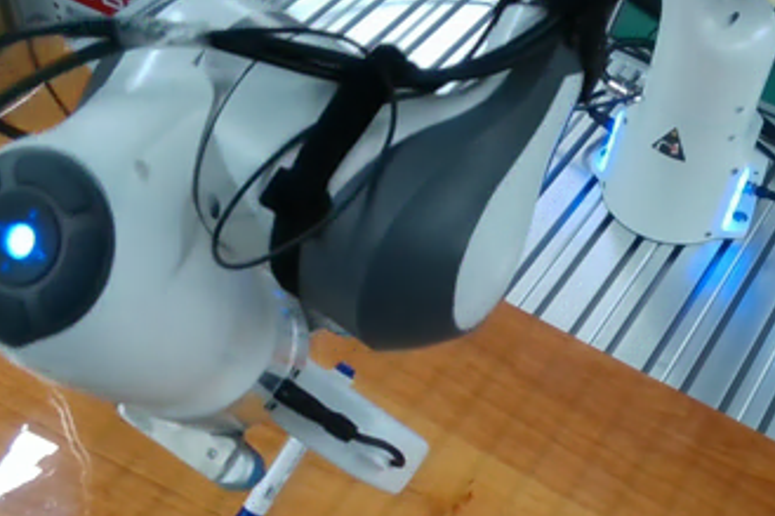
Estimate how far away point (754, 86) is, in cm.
99.4
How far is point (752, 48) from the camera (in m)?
0.958
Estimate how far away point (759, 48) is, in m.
0.962
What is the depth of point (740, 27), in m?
0.952
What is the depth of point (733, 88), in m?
0.983
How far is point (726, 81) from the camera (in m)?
0.975
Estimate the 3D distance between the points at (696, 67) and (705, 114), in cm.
5.1
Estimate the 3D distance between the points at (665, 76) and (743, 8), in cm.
9.2
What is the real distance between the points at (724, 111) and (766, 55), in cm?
6.3
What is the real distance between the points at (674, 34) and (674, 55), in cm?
2.0
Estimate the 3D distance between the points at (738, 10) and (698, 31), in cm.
4.3
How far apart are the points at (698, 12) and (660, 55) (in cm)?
6.9
